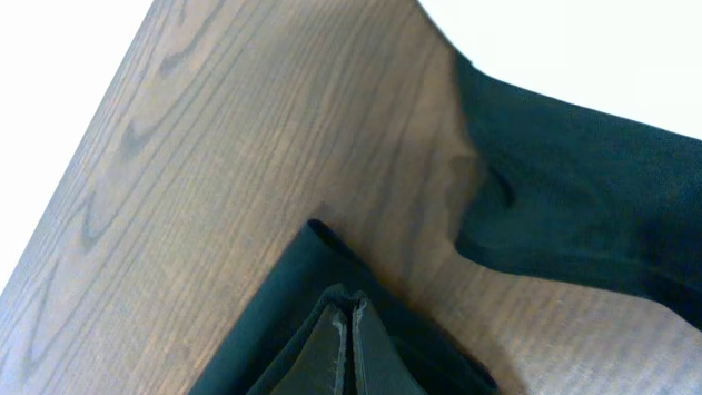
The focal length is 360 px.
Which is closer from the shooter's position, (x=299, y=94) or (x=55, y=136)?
(x=299, y=94)

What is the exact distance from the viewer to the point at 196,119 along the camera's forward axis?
27.4cm

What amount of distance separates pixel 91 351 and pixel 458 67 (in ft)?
1.125

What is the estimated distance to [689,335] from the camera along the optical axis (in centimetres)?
12.6

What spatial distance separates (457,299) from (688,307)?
7.8cm

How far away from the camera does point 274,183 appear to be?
227 millimetres

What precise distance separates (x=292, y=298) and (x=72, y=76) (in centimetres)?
30.4

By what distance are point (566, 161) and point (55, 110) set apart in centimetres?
41.3

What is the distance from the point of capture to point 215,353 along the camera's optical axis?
0.227 meters

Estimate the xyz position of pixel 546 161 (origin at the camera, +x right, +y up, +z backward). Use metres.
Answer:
(0.075, 0.014, -0.138)

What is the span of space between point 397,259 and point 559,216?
0.075m

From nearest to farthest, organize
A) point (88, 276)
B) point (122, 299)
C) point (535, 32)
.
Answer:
1. point (535, 32)
2. point (122, 299)
3. point (88, 276)

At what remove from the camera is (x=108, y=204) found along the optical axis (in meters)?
0.313

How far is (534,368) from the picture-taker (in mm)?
146

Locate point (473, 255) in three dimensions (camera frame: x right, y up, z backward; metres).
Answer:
(0.052, -0.025, -0.154)

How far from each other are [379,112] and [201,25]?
7.47 inches

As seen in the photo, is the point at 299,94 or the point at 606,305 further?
the point at 299,94

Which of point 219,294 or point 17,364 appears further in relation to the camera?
point 17,364

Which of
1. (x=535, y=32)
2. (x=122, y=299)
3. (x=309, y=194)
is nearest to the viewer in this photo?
(x=535, y=32)

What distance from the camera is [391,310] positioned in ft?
0.576

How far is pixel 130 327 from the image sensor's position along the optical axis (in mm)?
271

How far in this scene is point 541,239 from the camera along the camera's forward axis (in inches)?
5.50

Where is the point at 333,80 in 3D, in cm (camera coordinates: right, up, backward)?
(-1.1, 7.1, -21.8)
